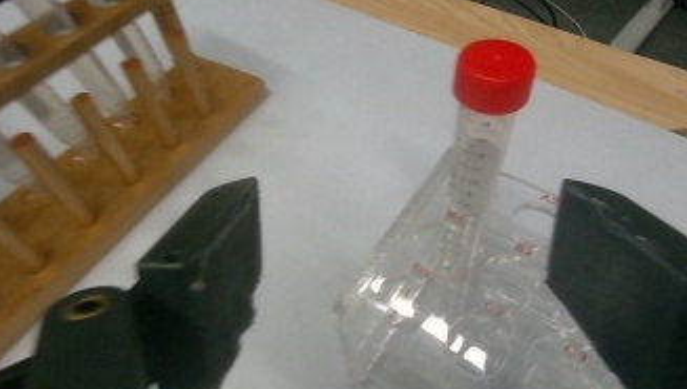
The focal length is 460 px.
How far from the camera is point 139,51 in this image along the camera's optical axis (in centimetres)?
26.5

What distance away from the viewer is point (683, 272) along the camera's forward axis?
0.206ft

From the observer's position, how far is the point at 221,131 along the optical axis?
285 millimetres

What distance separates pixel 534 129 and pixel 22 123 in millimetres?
339

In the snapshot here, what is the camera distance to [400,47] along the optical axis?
336 mm

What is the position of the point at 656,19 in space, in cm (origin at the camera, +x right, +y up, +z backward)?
(93.4, 52.1, -130.7)

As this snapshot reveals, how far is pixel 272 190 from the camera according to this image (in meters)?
0.262

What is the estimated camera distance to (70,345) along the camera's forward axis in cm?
5.7

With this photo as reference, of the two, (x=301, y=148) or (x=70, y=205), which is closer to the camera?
(x=70, y=205)

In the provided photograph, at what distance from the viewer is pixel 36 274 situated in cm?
22.2

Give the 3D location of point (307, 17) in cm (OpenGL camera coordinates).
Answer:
(-2.9, 14.4, -37.1)

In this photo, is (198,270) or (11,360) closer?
(198,270)

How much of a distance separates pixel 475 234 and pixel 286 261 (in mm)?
111

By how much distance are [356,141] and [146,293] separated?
0.222 m

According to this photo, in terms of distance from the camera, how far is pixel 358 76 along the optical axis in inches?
12.56

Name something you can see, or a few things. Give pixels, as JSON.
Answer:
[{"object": "clear plastic rack", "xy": [463, 343]}]

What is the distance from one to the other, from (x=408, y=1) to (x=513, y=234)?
12.79 inches

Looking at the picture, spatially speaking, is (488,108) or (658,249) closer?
(658,249)
